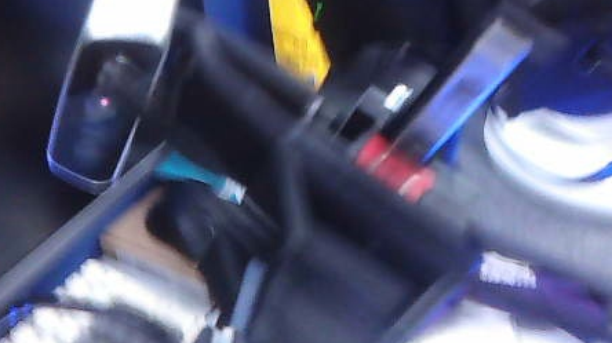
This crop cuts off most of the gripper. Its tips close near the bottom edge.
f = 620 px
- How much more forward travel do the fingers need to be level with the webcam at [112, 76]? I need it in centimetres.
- Something like 9 centimetres.
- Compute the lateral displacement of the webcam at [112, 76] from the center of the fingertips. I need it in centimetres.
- Roughly 4 centimetres left for the webcam at [112, 76].
